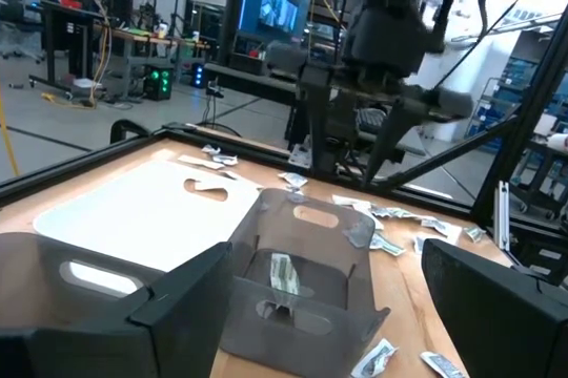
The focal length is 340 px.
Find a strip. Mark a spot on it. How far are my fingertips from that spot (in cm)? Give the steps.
Where the fingertips would meet: at (325, 251), depth ≈ 11.0 cm
Strip: at (284, 275), depth ≈ 37.4 cm
Forward = object depth - fingertip depth = 37.4 - 11.0 = 26.4 cm
Right of the fingertips ≈ -2.1 cm
Down from the fingertips ≈ 7.2 cm
Straight-line distance = √(forward² + right² + down²) = √(26.4² + (-2.1)² + 7.2²) = 27.4 cm
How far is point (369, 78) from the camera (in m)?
0.27
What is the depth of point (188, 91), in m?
5.03
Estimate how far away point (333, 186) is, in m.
0.73
